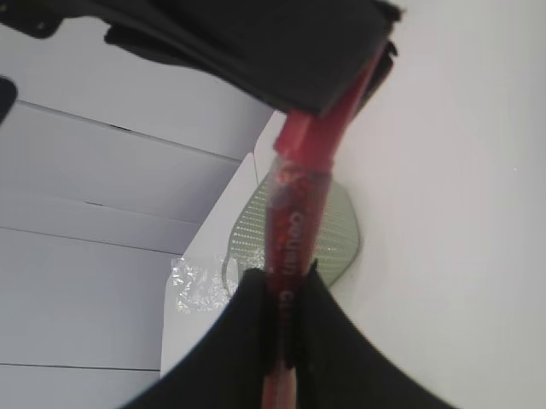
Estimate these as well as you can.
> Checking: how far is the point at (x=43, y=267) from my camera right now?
45 inches
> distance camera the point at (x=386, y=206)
19 inches
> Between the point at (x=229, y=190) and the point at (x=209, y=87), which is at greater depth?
The point at (x=229, y=190)
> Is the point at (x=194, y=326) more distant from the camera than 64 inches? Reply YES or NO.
NO
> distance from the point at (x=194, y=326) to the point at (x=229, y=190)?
13 inches
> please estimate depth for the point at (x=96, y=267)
48 inches
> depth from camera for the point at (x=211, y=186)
43 inches
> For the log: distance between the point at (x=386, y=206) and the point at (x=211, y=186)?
27 inches
